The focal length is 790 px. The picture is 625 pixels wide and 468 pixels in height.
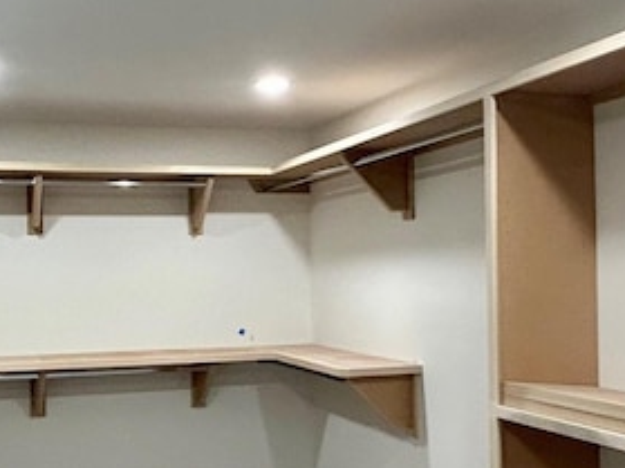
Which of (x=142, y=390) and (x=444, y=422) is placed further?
(x=142, y=390)

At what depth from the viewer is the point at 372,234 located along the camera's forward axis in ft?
13.3

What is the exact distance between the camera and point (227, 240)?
454 centimetres

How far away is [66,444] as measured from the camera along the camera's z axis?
412 cm

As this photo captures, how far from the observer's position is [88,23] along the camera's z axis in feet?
8.40

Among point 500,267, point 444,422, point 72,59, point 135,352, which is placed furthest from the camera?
point 135,352

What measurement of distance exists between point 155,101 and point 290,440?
2.14 meters

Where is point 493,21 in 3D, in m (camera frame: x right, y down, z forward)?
(0.59, -0.71, 2.86)

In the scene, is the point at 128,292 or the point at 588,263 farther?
the point at 128,292

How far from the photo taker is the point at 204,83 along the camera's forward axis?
3.46 metres

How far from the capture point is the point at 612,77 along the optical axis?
2.43 m

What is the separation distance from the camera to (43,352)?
4.07 m

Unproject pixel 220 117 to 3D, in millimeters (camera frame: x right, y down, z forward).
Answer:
(-497, -611, 4221)

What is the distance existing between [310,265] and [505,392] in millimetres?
2339

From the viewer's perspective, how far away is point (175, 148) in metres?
4.40

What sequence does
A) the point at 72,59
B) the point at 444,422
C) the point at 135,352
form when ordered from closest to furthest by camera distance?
the point at 72,59 < the point at 444,422 < the point at 135,352

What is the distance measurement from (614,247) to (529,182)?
330 mm

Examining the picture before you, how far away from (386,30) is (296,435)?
263 centimetres

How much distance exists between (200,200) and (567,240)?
2.21 m

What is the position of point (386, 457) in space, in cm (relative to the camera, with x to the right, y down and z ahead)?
(35, 111, 396)

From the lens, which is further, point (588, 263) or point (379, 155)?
point (379, 155)

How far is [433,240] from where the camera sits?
3.57 m

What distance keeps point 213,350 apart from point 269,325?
0.43 meters
